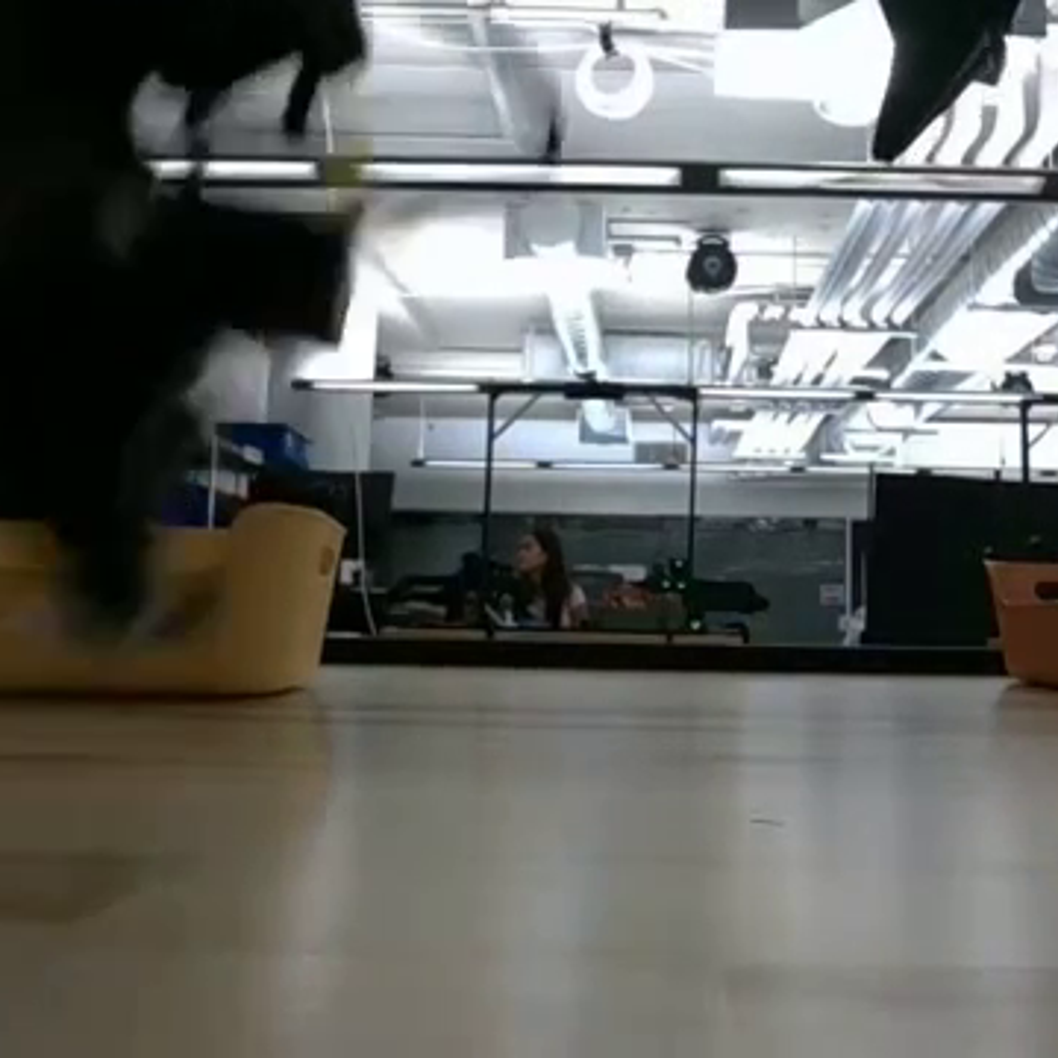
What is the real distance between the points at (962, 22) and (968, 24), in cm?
0.3
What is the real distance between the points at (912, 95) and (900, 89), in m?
0.007
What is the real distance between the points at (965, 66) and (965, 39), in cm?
1.7
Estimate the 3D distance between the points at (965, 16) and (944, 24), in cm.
1.9
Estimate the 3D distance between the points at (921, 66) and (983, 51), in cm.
3.8
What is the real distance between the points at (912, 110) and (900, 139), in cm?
1.5
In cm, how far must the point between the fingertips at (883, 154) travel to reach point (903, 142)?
1.2
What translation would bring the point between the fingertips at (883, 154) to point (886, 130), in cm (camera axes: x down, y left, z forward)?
-0.9, 0.0, -0.8
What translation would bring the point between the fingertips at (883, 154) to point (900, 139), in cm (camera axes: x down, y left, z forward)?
-0.4, -0.7, -1.0
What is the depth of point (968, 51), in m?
0.48
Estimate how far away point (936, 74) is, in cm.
49.3
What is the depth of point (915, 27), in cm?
49.5
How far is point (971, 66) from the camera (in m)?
0.51
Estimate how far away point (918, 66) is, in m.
0.50
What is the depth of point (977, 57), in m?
0.51
